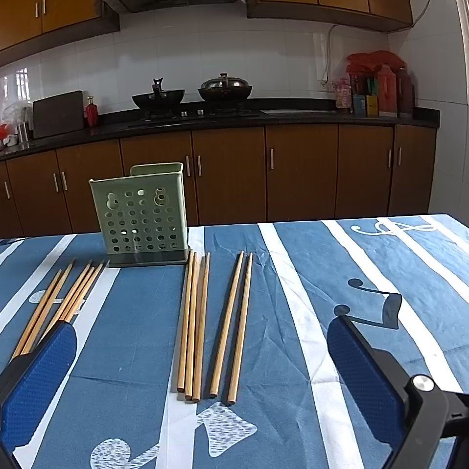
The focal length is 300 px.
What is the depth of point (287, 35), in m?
1.735
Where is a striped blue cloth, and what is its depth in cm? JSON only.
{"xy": [133, 465], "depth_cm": 17.9}
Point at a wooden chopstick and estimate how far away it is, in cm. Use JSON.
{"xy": [237, 272], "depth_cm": 42.0}
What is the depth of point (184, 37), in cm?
176.2
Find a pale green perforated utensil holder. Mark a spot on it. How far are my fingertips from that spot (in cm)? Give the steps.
Where the fingertips would meet: pixel (205, 317), depth ≈ 12.9 cm
Pale green perforated utensil holder: pixel (142, 215), depth ≈ 43.1 cm
Forward = object depth - fingertip depth = 43.1 - 12.9 = 30.2 cm
Right of the fingertips ≈ -8.9 cm
Down from the fingertips ≈ -6.3 cm
Straight-line distance = √(forward² + right² + down²) = √(30.2² + (-8.9)² + (-6.3)²) = 32.1 cm
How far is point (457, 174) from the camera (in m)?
1.308
